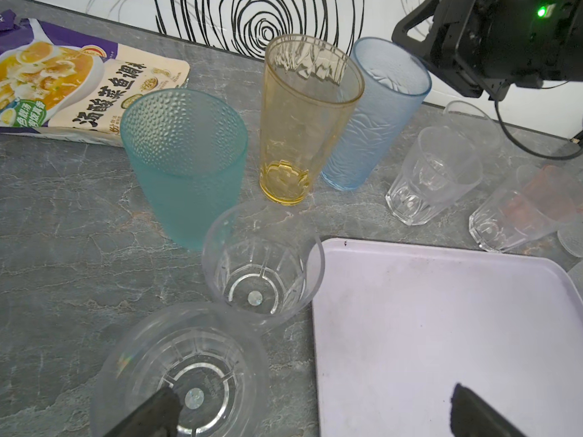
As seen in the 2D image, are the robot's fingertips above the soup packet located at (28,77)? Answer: no
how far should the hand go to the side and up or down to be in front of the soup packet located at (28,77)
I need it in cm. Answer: 28.9 to the left / 9.4 up
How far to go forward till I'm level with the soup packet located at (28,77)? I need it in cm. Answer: 26.0
